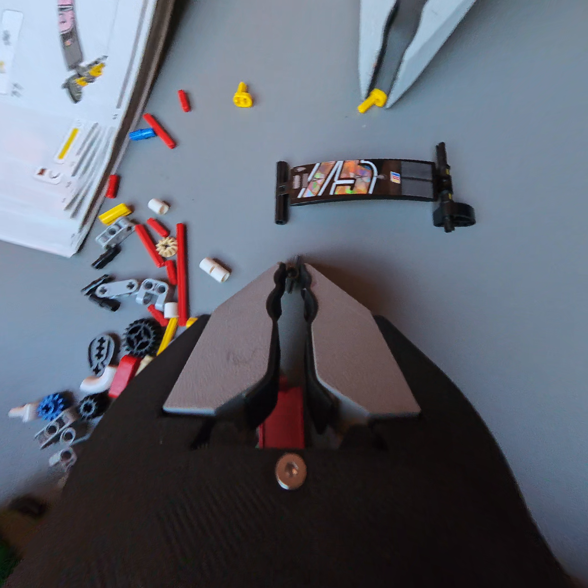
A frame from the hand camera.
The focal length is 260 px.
Tell me if the point at (375, 167) is nearer to the camera than 20 centimetres.
(1) Yes
(2) No
1
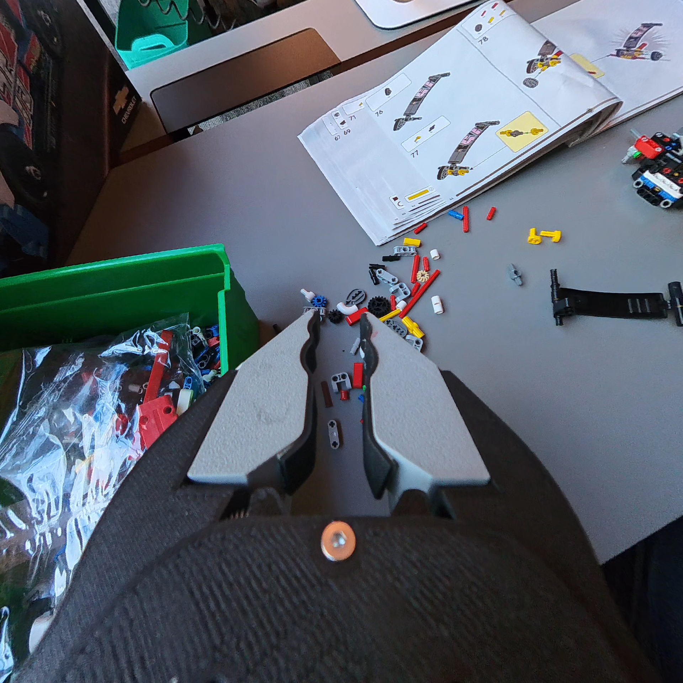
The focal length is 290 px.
Tell me if the point at (432, 67) is nearer to the camera than 23 centimetres.
(1) Yes
(2) No
2
